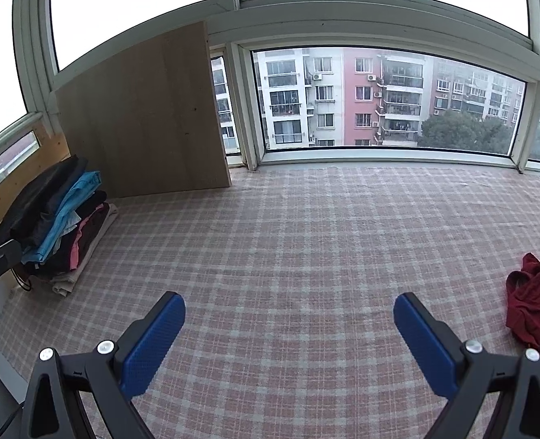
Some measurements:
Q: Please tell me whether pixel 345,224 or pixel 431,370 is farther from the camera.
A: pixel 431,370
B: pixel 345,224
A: B: pixel 345,224
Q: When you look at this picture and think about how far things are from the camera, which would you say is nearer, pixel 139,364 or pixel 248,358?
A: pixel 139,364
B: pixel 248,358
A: A: pixel 139,364
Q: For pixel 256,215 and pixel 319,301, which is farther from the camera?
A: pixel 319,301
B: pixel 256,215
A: B: pixel 256,215
